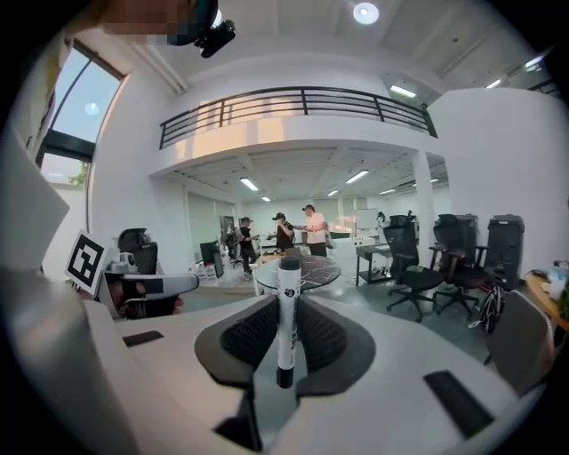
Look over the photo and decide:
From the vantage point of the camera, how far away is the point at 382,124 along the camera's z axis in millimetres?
1789

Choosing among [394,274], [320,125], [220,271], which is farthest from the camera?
[220,271]

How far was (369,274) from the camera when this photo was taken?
204.7 centimetres

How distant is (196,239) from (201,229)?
0.426 meters

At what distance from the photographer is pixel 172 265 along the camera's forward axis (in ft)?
8.486

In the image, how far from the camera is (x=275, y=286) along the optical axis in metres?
0.987

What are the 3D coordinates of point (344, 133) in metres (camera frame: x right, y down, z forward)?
(0.922, -1.563, 1.840)

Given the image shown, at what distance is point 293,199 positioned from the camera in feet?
22.017

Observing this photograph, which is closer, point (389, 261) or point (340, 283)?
point (389, 261)

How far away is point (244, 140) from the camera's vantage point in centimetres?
189.4

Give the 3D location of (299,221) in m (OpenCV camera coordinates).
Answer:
(0.561, -0.379, 6.722)

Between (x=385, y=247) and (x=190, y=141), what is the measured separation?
4.148 meters

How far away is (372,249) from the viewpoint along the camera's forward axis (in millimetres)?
2242

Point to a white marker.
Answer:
(288,312)

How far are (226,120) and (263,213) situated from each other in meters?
4.960

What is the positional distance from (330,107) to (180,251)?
4.746 m

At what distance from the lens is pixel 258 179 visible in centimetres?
426.7

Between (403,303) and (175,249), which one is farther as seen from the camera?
(175,249)
